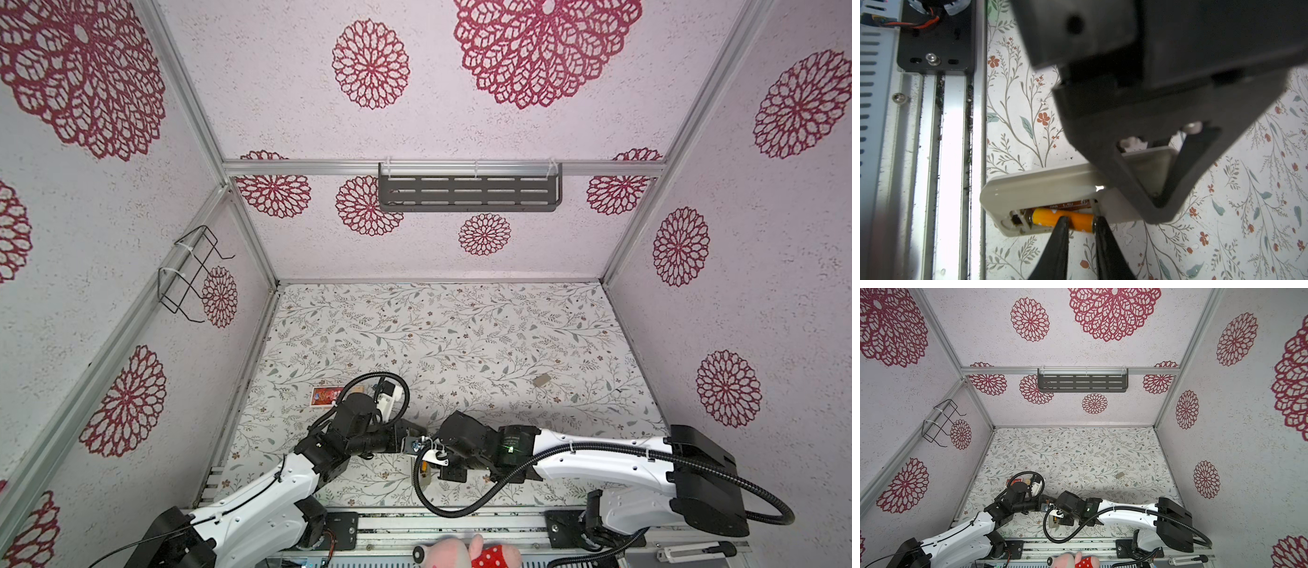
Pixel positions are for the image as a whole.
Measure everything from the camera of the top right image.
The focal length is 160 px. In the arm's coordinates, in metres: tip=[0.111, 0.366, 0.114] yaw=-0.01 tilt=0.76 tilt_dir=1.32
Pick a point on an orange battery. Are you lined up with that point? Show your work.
Orange battery: pixel (1078, 219)
Going straight down, the gripper lands at: (1080, 225)
Gap right in the picture ≈ -0.001 m
Gap up in the picture ≈ 0.003 m
Picture right, in the arm's axes = (cos(yaw), sin(yaw)) = (cos(-0.01), sin(-0.01)) = (1.000, -0.010)
Picture up, in the arm's axes = (-sin(yaw), cos(yaw)) = (0.010, 1.000)
Move = gap right · picture right + gap up · picture up = -0.001 · (1.000, -0.010) + 0.003 · (0.010, 1.000) = (-0.001, 0.003) m
New position = tip + move = (0.111, 0.366) + (-0.001, 0.003) = (0.110, 0.369) m
Length of the move = √((-0.001)² + 0.003²) = 0.003 m
Lined up (within 0.02 m)? 0.003 < 0.02, so yes
